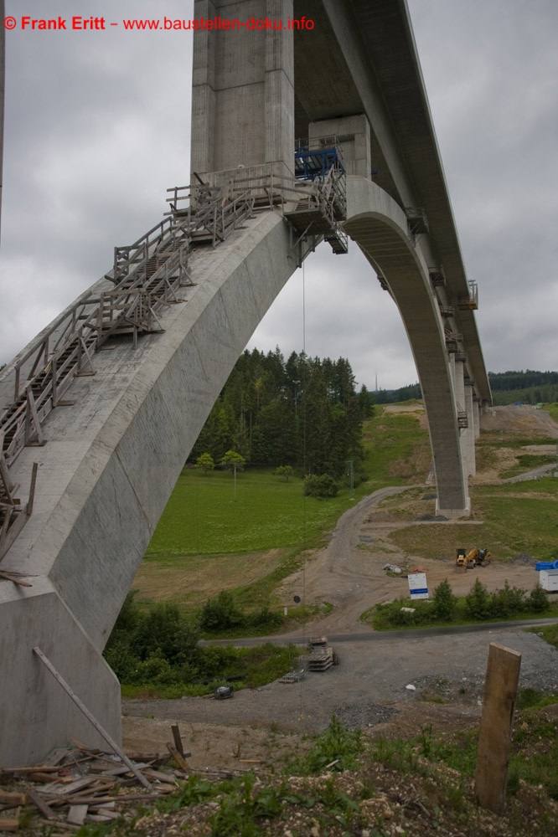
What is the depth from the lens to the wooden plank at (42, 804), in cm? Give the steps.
Opposite edges: (29, 790), (52, 819)
Actual size across the view ≈ 28.7 cm
Size in the image = √((52 - 29)² + (819 - 790)²) = 37 px
Focal length ≈ 630 px
Depth = focal length × actual size / size in the image = 630 × 28.7 / 37 = 488.7 cm
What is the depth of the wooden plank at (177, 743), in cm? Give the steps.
Opposite edges: (175, 724), (182, 758)
Actual size across the view ≈ 36.8 cm
Size in the image = √((182 - 175)² + (758 - 724)²) = 35 px
Depth = focal length × actual size / size in the image = 630 × 36.8 / 35 = 662.4 cm
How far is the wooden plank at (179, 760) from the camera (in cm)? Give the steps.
Opposite edges: (168, 743), (187, 773)
Actual size across the view ≈ 37.9 cm
Size in the image = √((187 - 168)² + (773 - 743)²) = 36 px
Depth = focal length × actual size / size in the image = 630 × 37.9 / 36 = 663.2 cm
